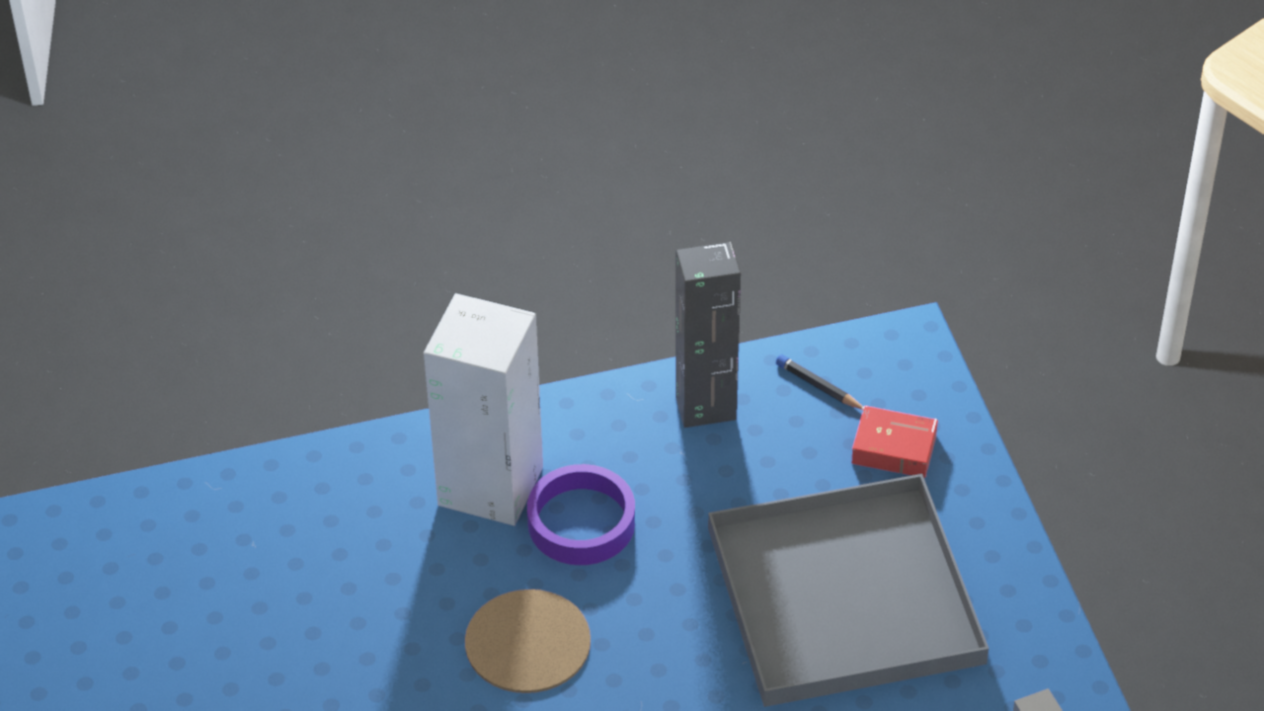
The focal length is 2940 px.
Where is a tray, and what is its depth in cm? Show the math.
Pixel: (845, 590)
Edges: (734, 610), (957, 567)
Apparent span = √((957 - 734)² + (610 - 567)²) = 227 px
True span ≈ 19.3 cm
Distance from the camera = focal length × true span / apparent span = 2940 × 19.3 / 227 = 250.0 cm
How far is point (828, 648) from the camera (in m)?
2.422
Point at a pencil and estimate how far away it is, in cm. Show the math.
Pixel: (817, 381)
Edges: (777, 358), (863, 409)
Apparent span = √((863 - 777)² + (409 - 358)²) = 100 px
True span ≈ 9.2 cm
Distance from the camera = focal length × true span / apparent span = 2940 × 9.2 / 100 = 270.5 cm
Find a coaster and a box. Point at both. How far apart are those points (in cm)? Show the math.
Coaster: pixel (527, 641), depth ≈ 242.9 cm
Box: pixel (485, 408), depth ≈ 241.4 cm
Difference across the image ≈ 19.6 cm
Depth difference = 242.9 - 241.4 = 1.5 cm
Total distance = √(difference across the image² + depth difference²) = √(19.6² + 1.5²) = 19.7 cm
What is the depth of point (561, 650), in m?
2.422
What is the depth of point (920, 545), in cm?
249.4
